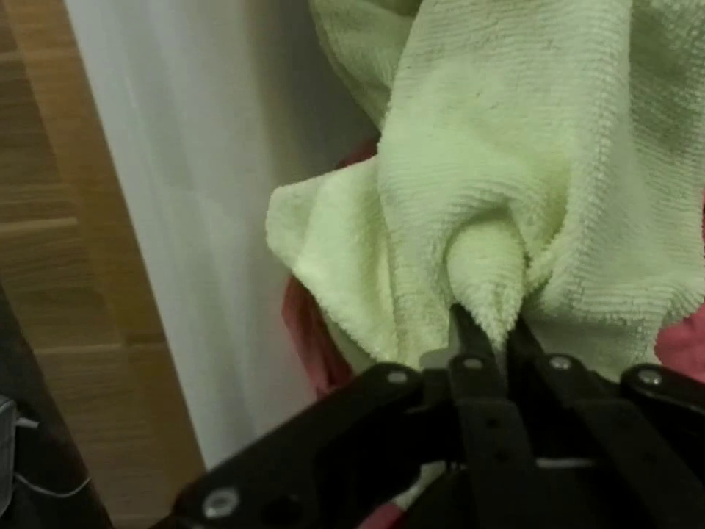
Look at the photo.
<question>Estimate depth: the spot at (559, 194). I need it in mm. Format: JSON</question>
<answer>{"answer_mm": 151}</answer>
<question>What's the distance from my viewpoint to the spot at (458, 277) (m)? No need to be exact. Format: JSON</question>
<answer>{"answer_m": 0.15}</answer>
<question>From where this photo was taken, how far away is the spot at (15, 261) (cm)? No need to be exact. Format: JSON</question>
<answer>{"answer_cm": 65}</answer>
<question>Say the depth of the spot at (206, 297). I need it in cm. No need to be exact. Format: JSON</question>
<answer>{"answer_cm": 21}</answer>
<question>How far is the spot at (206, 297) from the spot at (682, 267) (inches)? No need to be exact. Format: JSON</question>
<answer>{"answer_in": 7}</answer>
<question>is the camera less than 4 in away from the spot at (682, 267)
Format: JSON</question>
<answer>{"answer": false}</answer>
